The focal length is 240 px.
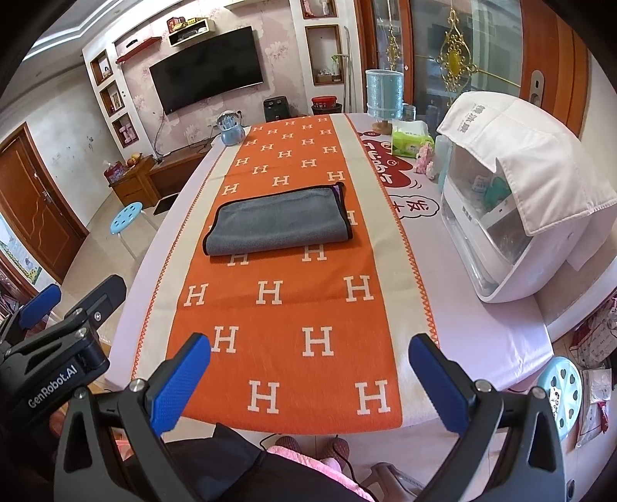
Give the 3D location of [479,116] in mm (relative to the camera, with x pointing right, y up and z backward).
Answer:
(252, 222, -229)

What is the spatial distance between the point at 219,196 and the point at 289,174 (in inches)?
8.04

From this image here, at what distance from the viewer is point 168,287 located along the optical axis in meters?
0.433

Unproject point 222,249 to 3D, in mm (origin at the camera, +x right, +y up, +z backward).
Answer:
(-173, 31, -447)

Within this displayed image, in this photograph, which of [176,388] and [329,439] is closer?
[176,388]

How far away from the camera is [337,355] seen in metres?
0.315

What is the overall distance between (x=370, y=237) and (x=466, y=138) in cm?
25.7

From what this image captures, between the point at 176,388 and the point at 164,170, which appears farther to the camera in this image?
the point at 164,170

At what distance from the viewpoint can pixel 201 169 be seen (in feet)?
2.489

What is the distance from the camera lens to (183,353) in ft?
0.288

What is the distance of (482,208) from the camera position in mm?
320

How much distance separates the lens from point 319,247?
443 millimetres

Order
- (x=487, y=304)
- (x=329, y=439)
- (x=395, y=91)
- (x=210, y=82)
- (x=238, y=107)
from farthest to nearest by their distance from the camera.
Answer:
(x=238, y=107) → (x=210, y=82) → (x=329, y=439) → (x=395, y=91) → (x=487, y=304)

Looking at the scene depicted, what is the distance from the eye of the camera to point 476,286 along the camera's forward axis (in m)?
0.333

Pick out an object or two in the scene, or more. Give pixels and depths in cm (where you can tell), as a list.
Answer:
- white covered appliance [513, 216]
- blue cylinder [384, 93]: 61.9 cm
- tissue pack [411, 137]: 58.8 cm

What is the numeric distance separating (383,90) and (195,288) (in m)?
0.815

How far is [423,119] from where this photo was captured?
762 mm

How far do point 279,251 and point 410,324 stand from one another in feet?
0.881
